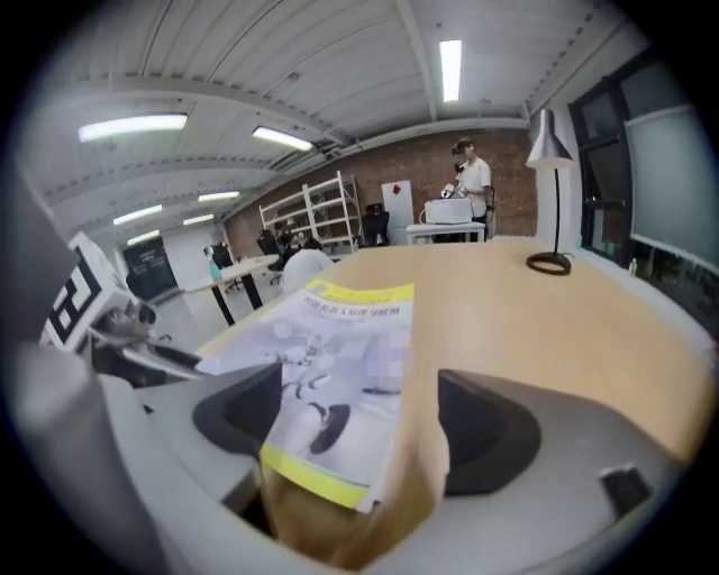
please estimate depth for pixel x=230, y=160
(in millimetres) 2532 millimetres
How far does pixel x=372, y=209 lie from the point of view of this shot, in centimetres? 261.7 centimetres
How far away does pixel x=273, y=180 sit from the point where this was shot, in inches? 173.0 inches
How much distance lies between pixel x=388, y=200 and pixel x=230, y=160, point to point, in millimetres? 3410 millimetres
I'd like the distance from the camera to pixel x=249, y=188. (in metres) 4.573 metres
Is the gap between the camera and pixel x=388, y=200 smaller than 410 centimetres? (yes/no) yes
